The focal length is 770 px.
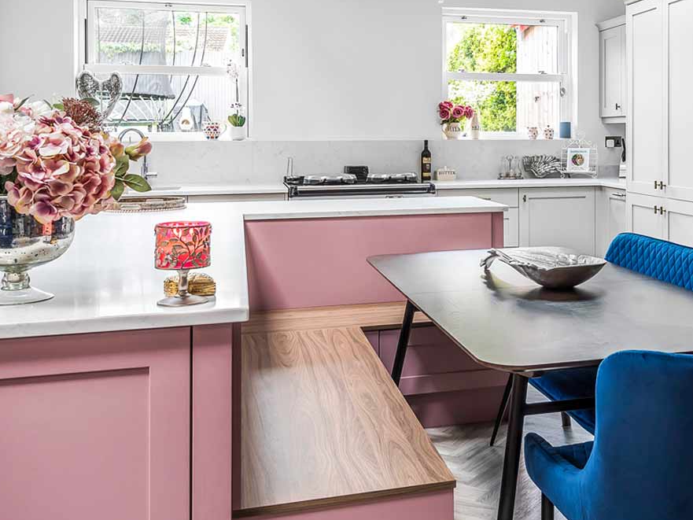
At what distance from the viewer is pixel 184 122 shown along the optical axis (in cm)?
578

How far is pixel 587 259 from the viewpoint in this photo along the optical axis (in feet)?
7.77

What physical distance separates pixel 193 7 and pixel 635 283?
4336 mm

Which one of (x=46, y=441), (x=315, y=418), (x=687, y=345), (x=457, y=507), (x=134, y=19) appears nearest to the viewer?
(x=46, y=441)

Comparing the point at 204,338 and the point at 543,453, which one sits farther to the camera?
the point at 543,453

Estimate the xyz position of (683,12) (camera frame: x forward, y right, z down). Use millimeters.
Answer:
(4214, 1917, -1410)

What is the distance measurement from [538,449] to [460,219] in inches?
71.9

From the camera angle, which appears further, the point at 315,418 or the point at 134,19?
the point at 134,19

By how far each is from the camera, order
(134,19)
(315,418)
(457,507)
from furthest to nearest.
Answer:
(134,19), (457,507), (315,418)

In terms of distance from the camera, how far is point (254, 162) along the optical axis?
5.70 m

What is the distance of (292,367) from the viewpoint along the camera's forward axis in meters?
2.49

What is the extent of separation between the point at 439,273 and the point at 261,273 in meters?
0.99

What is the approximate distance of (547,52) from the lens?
623 cm

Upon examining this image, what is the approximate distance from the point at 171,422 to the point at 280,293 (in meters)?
2.00

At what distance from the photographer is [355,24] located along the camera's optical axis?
574 centimetres

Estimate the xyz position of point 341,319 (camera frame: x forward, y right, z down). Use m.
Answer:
(3.14, -0.01, 0.24)

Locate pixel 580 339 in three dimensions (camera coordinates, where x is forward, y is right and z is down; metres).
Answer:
(1.72, 0.54, 0.18)

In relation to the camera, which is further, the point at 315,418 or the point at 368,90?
the point at 368,90

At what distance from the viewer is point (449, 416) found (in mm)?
3278

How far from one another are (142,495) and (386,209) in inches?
85.3

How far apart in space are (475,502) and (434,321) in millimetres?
889

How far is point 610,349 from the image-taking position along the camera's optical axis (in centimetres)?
163

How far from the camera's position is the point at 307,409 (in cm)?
208
